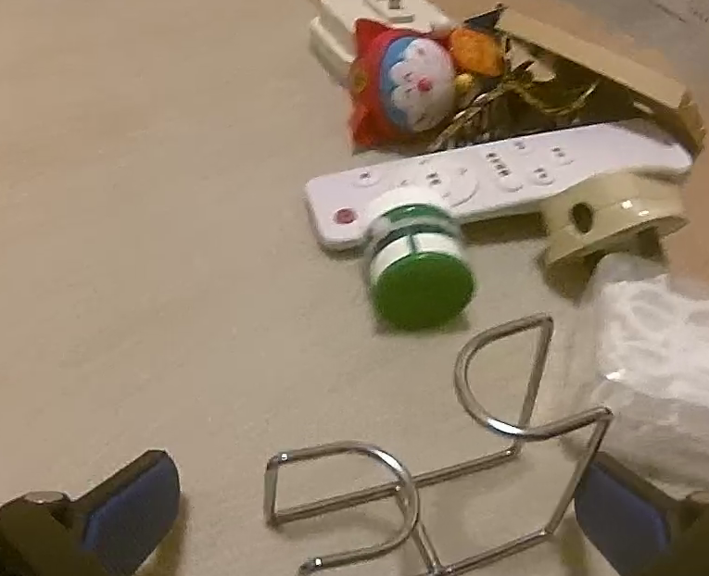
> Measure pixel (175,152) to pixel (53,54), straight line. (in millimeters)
about 132 millimeters
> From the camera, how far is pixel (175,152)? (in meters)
about 0.270 meters
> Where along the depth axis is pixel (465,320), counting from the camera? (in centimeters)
about 21.5 centimeters
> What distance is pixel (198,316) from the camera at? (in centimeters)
about 20.8 centimeters
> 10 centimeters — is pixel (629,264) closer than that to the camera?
no
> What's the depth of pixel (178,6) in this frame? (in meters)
about 0.383 meters
